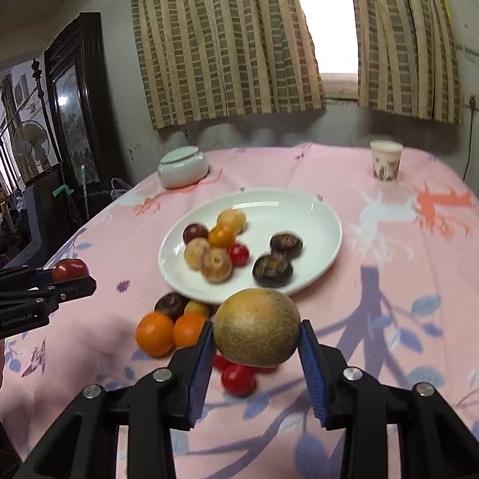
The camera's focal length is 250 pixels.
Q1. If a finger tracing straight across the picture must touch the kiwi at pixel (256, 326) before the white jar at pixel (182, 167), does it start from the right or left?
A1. right

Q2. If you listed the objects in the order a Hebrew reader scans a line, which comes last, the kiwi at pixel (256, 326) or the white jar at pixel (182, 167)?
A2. the white jar

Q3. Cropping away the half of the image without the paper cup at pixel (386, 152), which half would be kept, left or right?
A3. right

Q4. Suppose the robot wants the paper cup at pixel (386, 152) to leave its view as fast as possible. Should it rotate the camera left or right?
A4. left

